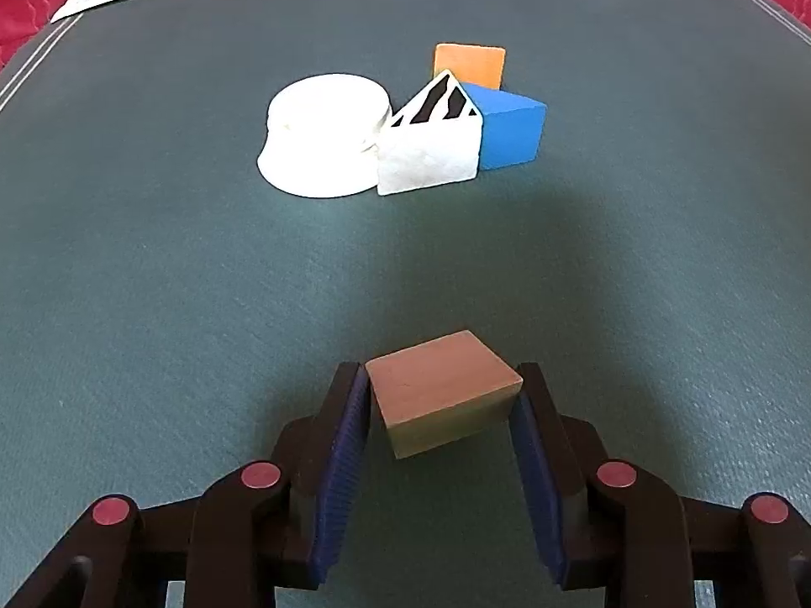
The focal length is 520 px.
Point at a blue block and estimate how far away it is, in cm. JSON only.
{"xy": [513, 119], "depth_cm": 19.8}
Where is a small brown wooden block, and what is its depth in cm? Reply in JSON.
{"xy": [438, 392], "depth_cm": 10.9}
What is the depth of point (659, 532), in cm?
6.1
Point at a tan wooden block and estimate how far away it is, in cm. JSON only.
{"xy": [480, 66], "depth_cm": 21.4}
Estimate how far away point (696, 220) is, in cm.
20.2
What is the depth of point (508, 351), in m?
0.156
